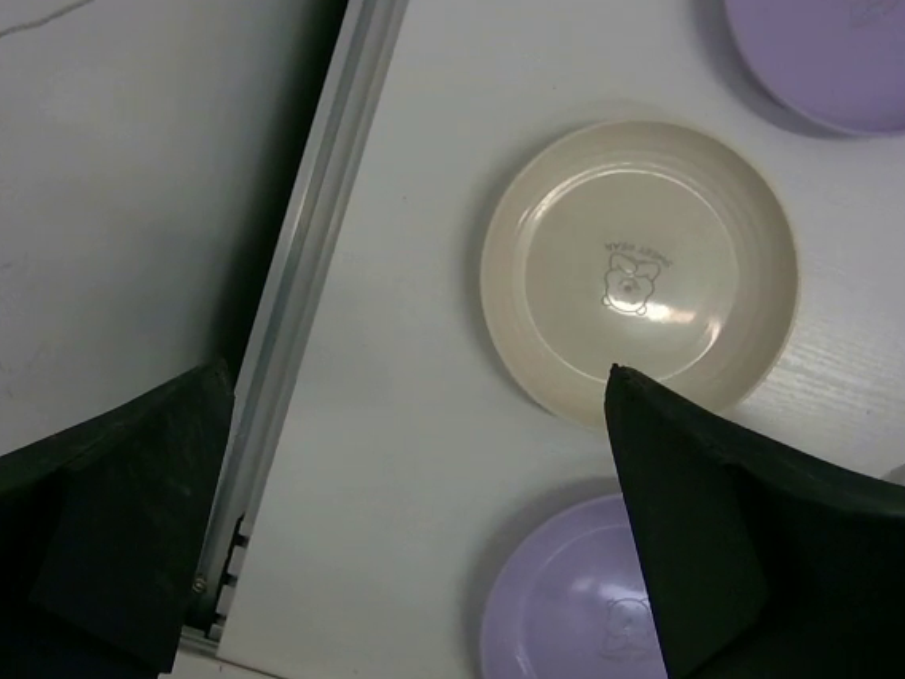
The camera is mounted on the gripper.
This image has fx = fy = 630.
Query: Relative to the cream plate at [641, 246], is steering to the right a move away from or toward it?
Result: Toward.
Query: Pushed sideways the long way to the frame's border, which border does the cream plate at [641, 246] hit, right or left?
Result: Left.
